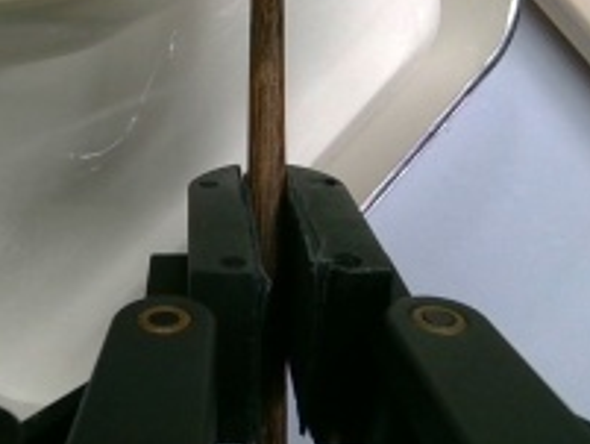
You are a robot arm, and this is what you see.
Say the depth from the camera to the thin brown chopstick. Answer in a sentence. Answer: The camera is separated from the thin brown chopstick by 98mm.
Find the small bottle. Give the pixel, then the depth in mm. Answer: I don't see a small bottle.
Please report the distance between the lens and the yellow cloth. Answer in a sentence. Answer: I can't tell, because I don't see any yellow cloth.
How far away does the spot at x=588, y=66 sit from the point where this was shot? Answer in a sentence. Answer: From where the picture was taken, the spot at x=588, y=66 is about 165mm away.
